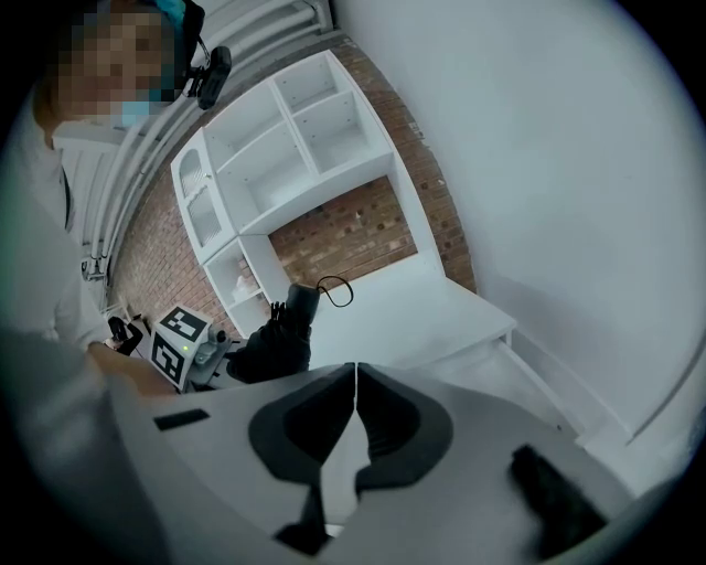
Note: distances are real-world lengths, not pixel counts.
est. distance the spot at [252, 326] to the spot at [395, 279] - 819 mm
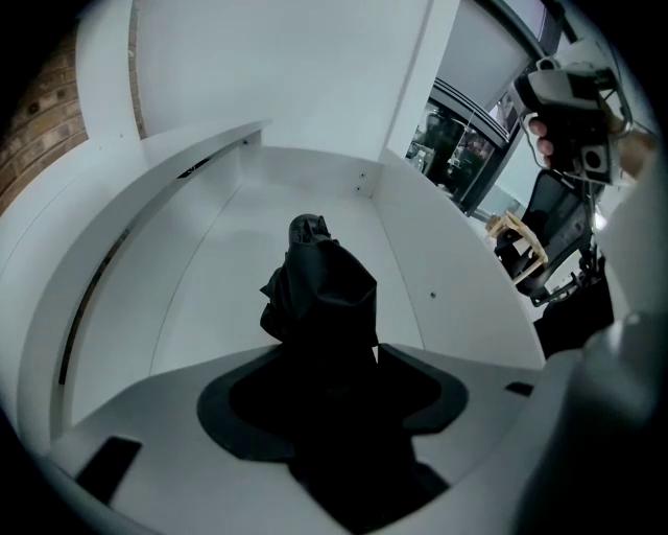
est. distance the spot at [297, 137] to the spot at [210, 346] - 681 mm
